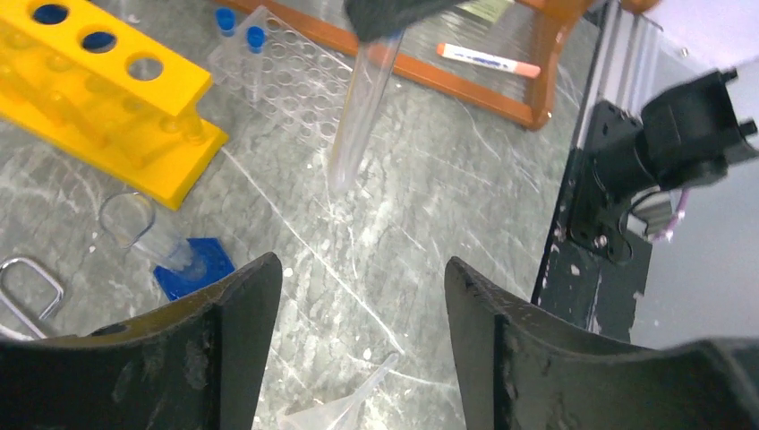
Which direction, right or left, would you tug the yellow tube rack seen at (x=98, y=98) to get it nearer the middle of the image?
right
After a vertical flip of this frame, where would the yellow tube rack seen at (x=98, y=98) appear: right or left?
left
